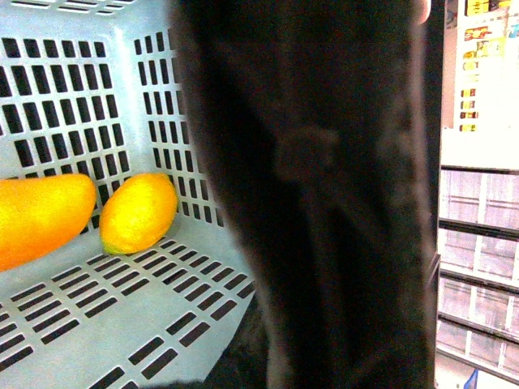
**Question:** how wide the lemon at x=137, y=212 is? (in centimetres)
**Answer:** About 7.1 centimetres across.

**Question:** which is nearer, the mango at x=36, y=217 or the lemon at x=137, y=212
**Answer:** The mango is closer.

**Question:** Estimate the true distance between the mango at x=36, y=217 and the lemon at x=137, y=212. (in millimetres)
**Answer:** Around 76 millimetres.

